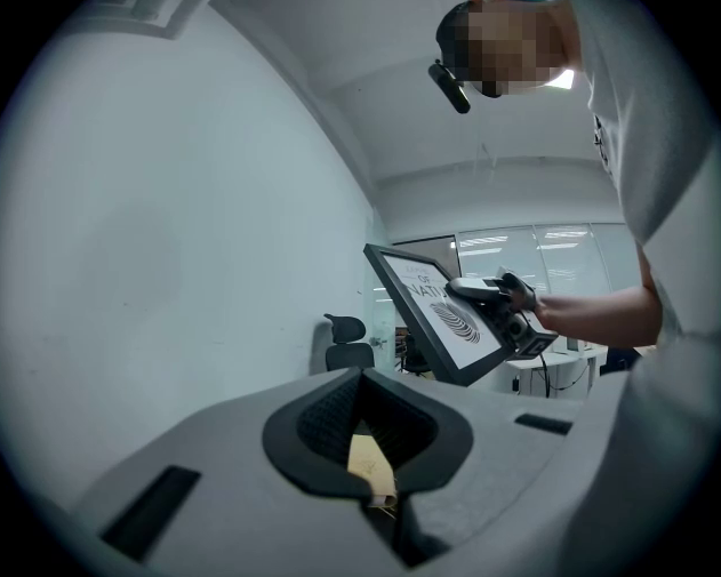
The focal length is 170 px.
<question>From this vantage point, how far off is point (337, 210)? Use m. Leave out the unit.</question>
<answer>1.23</answer>
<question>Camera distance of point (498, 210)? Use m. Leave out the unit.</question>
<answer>1.92</answer>
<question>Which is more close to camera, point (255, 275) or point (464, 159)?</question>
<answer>point (255, 275)</answer>
